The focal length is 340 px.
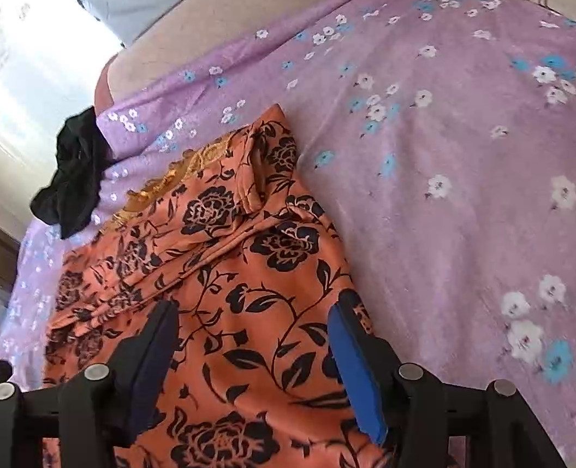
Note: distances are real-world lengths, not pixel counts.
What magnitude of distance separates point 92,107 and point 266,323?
0.77 meters

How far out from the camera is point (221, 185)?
0.34 metres

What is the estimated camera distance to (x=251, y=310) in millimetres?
242

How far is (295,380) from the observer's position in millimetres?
197

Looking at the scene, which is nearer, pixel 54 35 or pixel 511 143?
pixel 511 143

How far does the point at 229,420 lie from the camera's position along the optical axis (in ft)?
0.65

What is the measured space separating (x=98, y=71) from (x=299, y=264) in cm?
94.5

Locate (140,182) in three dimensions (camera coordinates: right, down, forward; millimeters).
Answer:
(-272, -95, 574)

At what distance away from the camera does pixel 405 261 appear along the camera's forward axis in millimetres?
228

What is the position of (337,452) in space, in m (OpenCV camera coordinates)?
(0.030, 0.119, 0.154)

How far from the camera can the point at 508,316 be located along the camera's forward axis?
6.22 inches

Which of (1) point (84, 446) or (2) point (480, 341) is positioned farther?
(2) point (480, 341)

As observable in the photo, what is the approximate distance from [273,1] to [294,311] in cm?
58.2

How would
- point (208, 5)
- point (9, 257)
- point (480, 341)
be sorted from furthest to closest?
point (9, 257) > point (208, 5) > point (480, 341)

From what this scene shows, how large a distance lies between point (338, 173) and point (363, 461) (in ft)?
0.82

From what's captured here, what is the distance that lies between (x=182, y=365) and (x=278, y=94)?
1.339ft

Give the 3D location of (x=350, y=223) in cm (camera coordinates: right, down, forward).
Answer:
(5.3, -0.9, 28.1)

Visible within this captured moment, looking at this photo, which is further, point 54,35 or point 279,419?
point 54,35

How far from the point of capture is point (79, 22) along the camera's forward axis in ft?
2.23

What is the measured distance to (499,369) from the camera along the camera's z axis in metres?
0.14

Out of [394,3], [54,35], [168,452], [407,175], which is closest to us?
[168,452]

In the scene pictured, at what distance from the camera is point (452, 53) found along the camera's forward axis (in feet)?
1.06

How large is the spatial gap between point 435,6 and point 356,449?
55.1 cm
